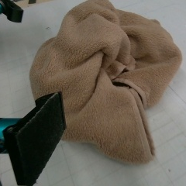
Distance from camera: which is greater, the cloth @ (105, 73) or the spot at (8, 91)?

The spot at (8, 91).

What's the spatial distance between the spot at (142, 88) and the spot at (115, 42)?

It comes to 6.7 cm.

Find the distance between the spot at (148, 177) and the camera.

The depth is 17.2 cm.

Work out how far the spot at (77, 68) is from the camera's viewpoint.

Close to 19.2 cm.

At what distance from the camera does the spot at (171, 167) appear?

17.3 cm from the camera.

